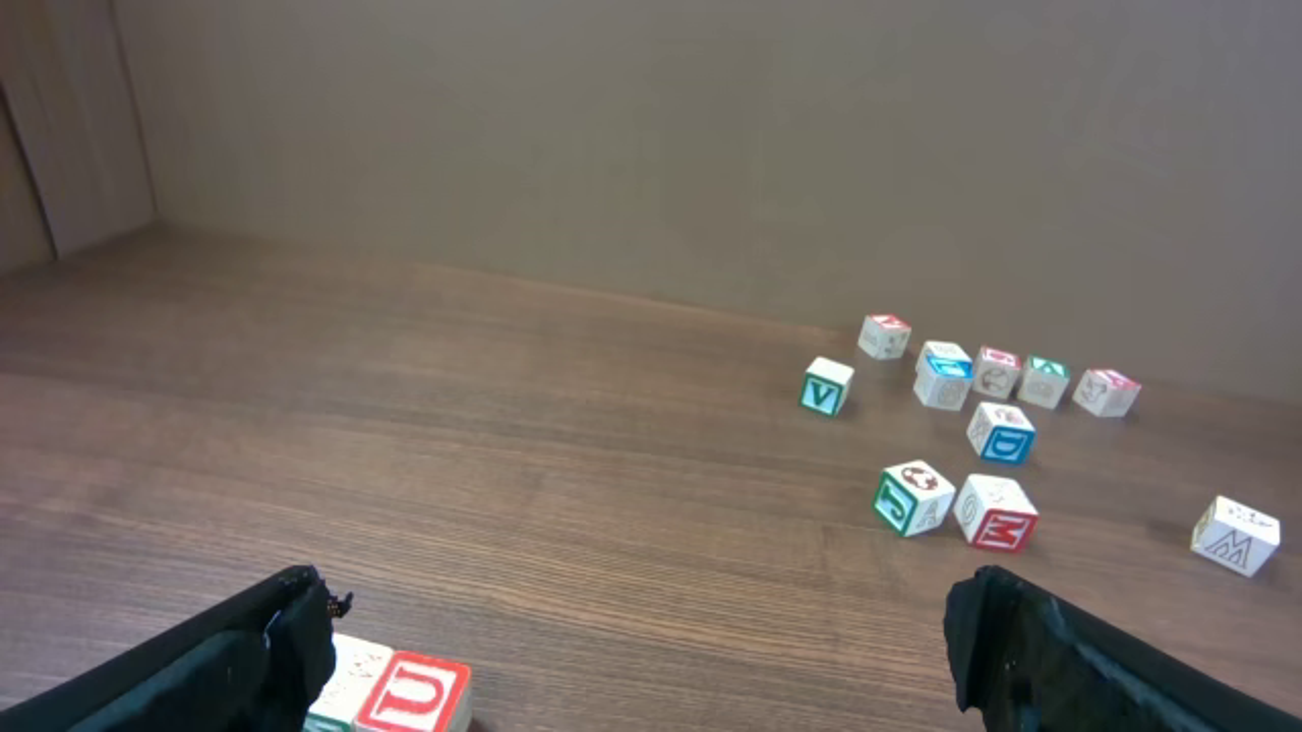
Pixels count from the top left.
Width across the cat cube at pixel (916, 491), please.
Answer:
The physical width of the cat cube at pixel (916, 491) comes out to 0.044m.
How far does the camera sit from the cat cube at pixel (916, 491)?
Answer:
The depth at the cat cube at pixel (916, 491) is 0.372m.
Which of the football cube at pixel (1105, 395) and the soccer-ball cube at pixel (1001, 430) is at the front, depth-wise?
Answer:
Of the football cube at pixel (1105, 395) and the soccer-ball cube at pixel (1001, 430), the camera is closer to the soccer-ball cube.
